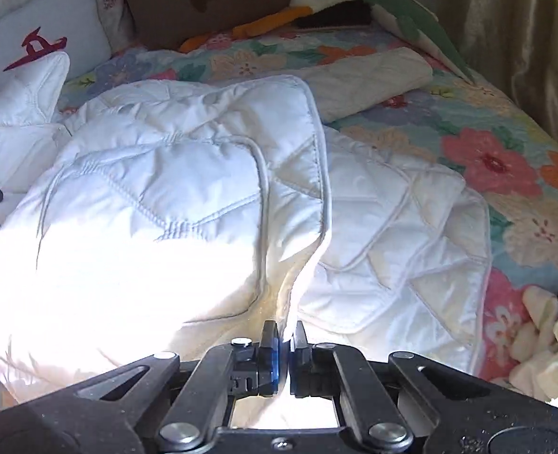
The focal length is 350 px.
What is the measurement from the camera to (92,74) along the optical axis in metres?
0.66

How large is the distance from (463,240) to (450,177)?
0.229ft

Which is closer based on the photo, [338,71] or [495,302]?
[495,302]

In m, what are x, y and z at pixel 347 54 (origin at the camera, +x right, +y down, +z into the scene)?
(0.141, -0.362, 0.658)

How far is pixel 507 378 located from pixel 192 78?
684mm

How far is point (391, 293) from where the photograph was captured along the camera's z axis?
0.28 meters

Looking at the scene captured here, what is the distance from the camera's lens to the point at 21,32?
533mm

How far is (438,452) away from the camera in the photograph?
44 millimetres

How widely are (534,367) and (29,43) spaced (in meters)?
1.00

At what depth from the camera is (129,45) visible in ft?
2.40

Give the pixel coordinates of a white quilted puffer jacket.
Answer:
(172, 205)

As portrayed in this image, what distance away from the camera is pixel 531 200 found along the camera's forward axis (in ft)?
1.30

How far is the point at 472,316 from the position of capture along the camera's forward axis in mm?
277

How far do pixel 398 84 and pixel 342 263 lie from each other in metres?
0.38

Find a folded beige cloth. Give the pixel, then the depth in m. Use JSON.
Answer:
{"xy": [371, 77], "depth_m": 0.508}

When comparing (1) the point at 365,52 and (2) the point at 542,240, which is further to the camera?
(1) the point at 365,52

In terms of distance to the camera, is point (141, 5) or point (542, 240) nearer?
point (542, 240)

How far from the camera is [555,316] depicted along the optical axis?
24.5 centimetres

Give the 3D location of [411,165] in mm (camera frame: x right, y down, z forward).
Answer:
(143, -68, 355)

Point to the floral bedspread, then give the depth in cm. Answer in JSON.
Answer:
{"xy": [524, 167], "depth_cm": 44.2}
